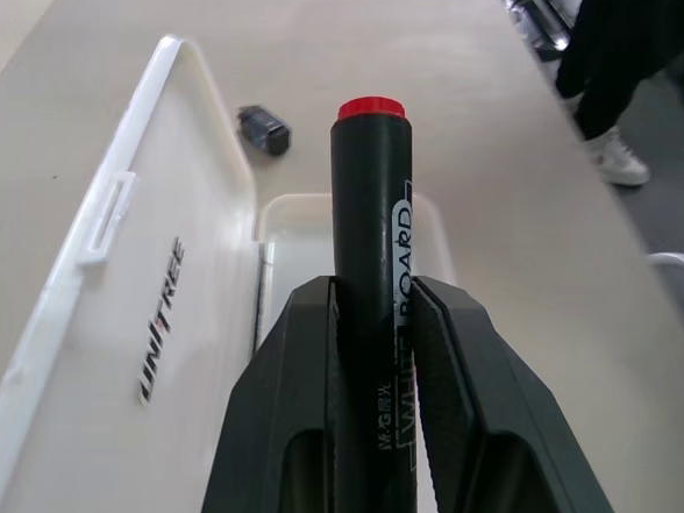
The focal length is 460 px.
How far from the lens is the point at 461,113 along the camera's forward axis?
0.320 m

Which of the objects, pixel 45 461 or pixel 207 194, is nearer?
pixel 45 461

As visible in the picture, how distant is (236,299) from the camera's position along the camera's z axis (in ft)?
0.617

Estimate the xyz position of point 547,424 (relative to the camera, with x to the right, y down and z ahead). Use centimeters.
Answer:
(2.7, 2.2, 6.1)

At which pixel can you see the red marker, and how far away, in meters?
(370, 209), 0.096 meters

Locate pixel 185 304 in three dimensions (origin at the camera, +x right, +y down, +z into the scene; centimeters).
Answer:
(-5.0, 1.5, 14.4)

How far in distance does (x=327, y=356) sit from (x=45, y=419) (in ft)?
0.178

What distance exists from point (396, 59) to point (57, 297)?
1.112ft

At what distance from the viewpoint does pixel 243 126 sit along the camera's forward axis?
0.295 metres

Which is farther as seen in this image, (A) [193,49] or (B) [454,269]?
(B) [454,269]

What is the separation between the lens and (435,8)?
1.394 ft

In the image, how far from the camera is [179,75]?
0.156 m

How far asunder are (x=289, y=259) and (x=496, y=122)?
186 mm

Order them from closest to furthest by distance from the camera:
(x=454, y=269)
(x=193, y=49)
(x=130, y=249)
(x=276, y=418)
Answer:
1. (x=276, y=418)
2. (x=130, y=249)
3. (x=193, y=49)
4. (x=454, y=269)

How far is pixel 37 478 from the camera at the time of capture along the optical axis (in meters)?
0.078

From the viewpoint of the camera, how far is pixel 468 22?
40.9cm

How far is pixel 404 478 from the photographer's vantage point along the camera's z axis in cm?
9.2

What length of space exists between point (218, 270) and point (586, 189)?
8.72 inches
